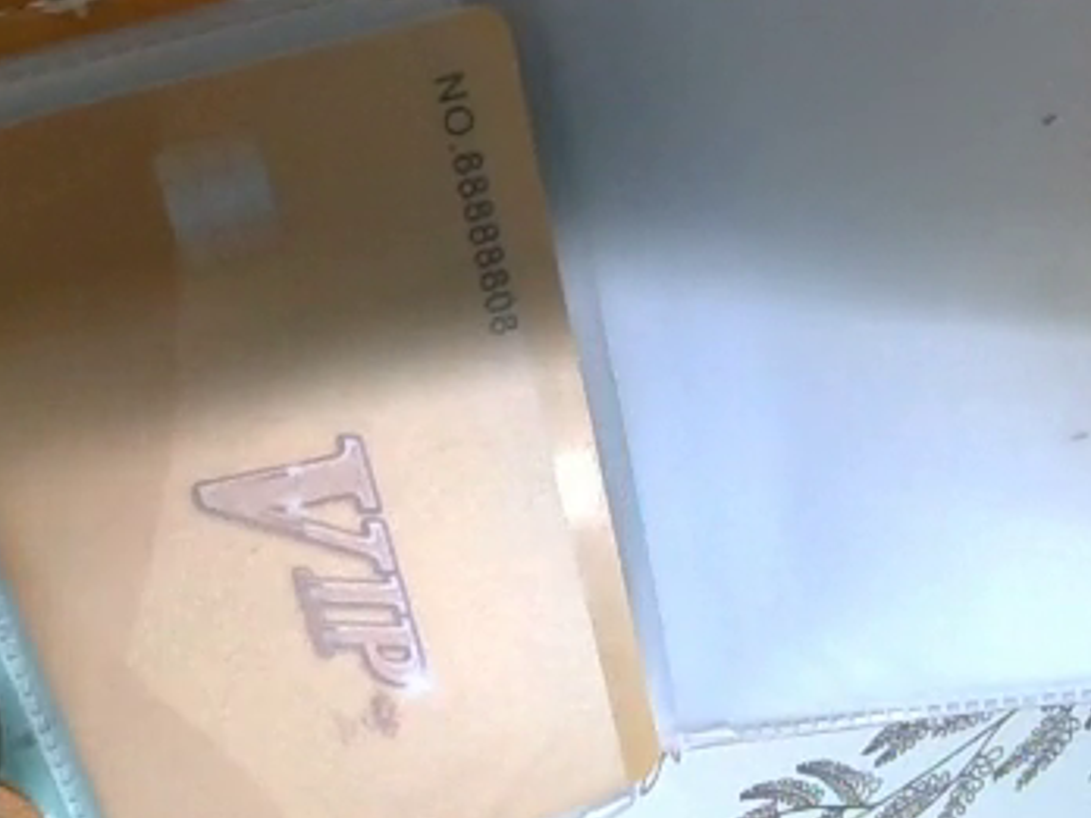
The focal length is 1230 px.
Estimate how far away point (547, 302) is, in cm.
11.1
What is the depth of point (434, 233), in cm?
10.5
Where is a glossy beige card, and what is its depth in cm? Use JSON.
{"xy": [236, 324], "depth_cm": 10.1}
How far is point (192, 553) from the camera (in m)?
0.11
